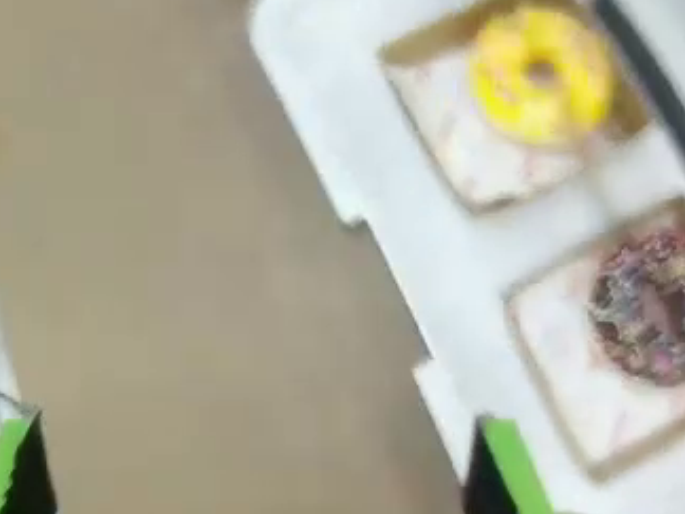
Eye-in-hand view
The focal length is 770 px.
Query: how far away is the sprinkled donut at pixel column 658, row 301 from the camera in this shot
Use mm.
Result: around 444 millimetres
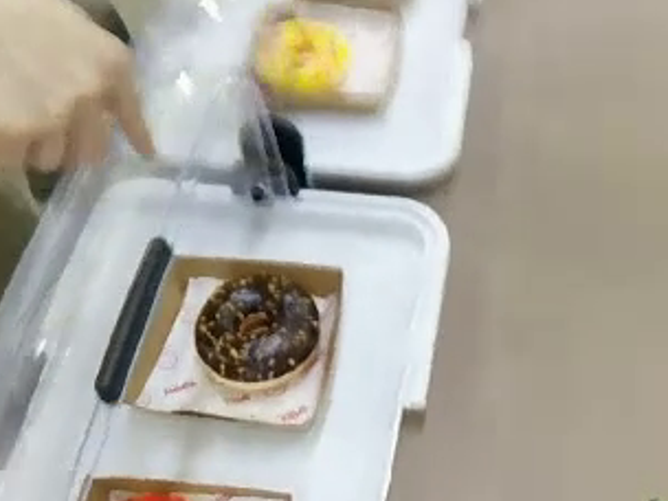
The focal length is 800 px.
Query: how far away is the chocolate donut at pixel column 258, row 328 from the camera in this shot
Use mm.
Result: around 576 millimetres
